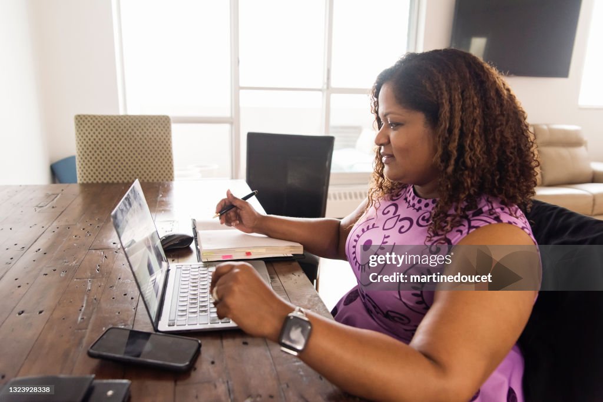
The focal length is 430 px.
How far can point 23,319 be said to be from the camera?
2.73 feet

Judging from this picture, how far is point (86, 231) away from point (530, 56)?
4229 mm

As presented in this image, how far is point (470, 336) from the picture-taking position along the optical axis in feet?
2.11

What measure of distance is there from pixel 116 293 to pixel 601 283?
94cm

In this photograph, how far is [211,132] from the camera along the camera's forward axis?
383cm

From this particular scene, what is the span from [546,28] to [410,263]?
13.7ft

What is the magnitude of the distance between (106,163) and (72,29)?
143 cm

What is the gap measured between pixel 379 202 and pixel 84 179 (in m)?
1.84

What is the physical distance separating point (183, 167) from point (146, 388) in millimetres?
3376

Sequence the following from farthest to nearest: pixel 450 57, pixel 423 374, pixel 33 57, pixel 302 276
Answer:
pixel 33 57 → pixel 302 276 → pixel 450 57 → pixel 423 374

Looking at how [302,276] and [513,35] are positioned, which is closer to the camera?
[302,276]

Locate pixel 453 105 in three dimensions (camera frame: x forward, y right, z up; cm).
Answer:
(85, 30, 19)

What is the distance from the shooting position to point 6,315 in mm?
847

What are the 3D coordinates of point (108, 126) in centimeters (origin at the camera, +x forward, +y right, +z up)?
(238, -107, 41)

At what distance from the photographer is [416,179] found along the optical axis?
96 cm

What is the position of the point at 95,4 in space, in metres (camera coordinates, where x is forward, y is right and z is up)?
(3.16, -1.50, 1.44)

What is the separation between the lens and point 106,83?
3291mm

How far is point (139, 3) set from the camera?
342cm

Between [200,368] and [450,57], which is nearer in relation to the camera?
[200,368]

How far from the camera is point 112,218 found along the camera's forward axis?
0.69 m

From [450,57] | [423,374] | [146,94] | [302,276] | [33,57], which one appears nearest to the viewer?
[423,374]

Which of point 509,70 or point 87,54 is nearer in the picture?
point 87,54

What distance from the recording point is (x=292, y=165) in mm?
2059
